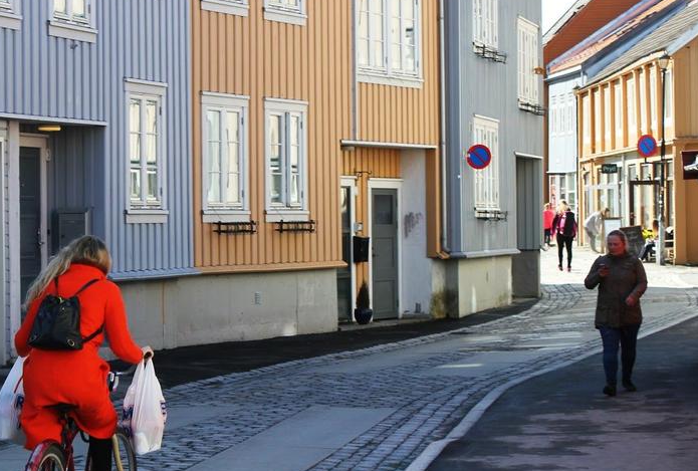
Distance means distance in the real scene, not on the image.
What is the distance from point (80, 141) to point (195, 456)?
28.2ft

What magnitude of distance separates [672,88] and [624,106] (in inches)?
293

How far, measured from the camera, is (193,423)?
45.6 ft

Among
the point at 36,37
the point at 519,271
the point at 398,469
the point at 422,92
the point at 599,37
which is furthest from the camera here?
the point at 599,37

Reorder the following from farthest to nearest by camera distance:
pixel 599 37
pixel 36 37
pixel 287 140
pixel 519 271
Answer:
pixel 599 37 → pixel 519 271 → pixel 287 140 → pixel 36 37

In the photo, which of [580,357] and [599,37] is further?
[599,37]

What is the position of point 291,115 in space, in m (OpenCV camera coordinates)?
(-0.89, -1.85, 24.55)

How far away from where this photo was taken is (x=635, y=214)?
5569cm

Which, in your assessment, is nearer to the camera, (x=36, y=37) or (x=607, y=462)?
(x=607, y=462)

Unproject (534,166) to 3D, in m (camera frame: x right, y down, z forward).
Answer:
(4.39, -1.64, 37.77)

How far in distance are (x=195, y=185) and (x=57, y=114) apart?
3.87 metres

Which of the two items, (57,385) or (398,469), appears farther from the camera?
(398,469)

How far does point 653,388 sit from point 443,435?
4101 millimetres

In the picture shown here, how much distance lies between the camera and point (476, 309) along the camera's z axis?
31.5 meters

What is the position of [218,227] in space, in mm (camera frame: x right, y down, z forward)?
(-1848, -114, 22398)

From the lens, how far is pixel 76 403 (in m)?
7.69

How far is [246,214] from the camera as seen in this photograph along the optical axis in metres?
23.2

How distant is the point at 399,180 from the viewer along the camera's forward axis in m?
29.4

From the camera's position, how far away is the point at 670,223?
1982 inches

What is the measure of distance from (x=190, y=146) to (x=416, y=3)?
8170mm

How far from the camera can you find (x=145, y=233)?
20.4 meters

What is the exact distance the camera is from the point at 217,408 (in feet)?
49.7

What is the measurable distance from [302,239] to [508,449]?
1278 centimetres
